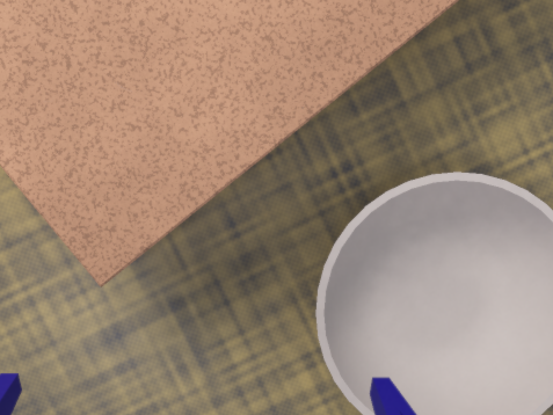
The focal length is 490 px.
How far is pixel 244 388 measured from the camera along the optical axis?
21.3 centimetres

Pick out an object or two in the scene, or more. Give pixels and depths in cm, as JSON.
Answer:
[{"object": "bowl", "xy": [457, 305], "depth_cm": 21.4}]

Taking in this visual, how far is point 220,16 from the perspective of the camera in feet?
0.527

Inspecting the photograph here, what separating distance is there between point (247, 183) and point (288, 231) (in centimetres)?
2.7

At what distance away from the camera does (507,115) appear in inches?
8.47

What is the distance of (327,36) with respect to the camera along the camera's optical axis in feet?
0.537

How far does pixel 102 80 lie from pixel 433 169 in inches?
5.42

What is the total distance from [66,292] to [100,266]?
5.5cm

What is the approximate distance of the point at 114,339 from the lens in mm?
208

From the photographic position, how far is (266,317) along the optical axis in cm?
21.2

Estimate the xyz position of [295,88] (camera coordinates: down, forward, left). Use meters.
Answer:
(-0.039, 0.164, -0.006)

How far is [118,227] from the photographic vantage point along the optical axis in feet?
0.532

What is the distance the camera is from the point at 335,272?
7.53 inches

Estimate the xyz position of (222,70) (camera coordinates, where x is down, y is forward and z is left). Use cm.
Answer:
(-4.5, 16.2, 1.8)
